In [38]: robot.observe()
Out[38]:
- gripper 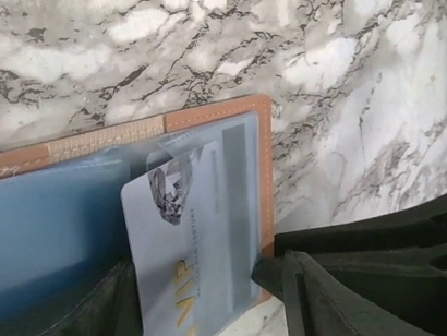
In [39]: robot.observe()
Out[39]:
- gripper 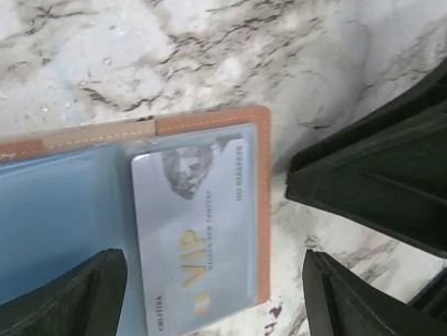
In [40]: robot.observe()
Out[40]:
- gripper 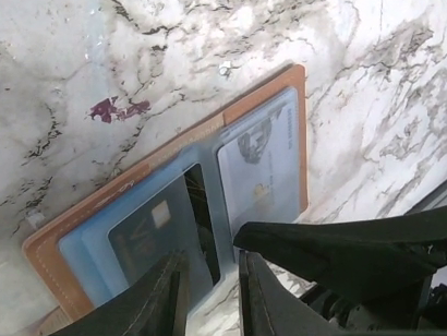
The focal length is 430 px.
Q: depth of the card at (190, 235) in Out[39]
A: 18.1 cm
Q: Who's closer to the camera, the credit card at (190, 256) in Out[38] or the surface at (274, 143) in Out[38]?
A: the credit card at (190, 256) in Out[38]
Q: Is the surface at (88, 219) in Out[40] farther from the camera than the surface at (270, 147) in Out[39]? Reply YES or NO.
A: NO
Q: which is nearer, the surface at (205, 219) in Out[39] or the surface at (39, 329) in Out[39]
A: the surface at (39, 329) in Out[39]
